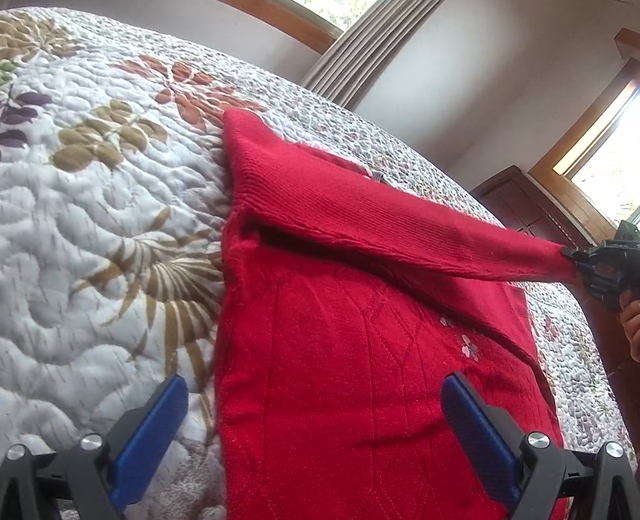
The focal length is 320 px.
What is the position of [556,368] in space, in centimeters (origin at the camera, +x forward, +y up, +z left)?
(49.4, -21.5, -50.2)

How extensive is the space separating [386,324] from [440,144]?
2.300m

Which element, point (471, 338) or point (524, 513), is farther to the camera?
point (471, 338)

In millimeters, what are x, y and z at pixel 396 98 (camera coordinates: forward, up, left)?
(1811, 1054, -494)

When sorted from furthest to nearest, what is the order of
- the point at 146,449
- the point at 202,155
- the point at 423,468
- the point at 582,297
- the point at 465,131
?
the point at 465,131
the point at 582,297
the point at 202,155
the point at 423,468
the point at 146,449

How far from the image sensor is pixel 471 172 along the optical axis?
2071 millimetres

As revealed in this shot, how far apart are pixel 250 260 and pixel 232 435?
0.298 ft

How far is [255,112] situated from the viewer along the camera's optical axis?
314 mm

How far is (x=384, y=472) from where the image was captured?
130mm

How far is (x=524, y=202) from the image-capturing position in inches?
60.15

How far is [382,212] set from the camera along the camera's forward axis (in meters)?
0.237

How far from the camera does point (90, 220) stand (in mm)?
112

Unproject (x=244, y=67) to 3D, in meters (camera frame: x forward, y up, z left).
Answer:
(0.420, 0.308, 0.116)

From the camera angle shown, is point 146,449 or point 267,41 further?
point 267,41

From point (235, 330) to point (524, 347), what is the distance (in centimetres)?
37.4

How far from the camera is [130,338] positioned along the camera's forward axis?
104 millimetres

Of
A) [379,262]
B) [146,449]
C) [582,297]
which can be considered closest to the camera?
[146,449]

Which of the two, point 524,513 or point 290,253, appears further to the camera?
point 290,253

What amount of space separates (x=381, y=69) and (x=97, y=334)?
1.970 m

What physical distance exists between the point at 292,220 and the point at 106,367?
0.130 metres

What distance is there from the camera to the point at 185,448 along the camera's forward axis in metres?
0.094

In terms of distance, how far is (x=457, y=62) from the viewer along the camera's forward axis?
1.646 m

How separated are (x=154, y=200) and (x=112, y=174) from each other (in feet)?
0.092
